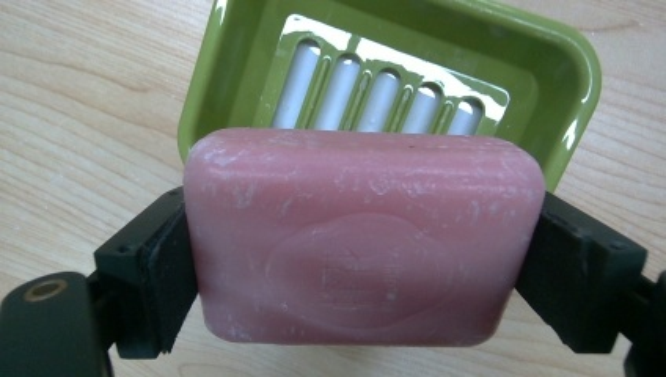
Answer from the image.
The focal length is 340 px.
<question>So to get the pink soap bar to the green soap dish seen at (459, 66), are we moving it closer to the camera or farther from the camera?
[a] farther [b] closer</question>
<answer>a</answer>
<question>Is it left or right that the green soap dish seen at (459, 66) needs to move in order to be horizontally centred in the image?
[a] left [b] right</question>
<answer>a</answer>
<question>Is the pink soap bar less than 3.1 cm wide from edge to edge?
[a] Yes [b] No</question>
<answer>b</answer>
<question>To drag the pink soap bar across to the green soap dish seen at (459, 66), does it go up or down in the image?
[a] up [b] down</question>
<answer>a</answer>
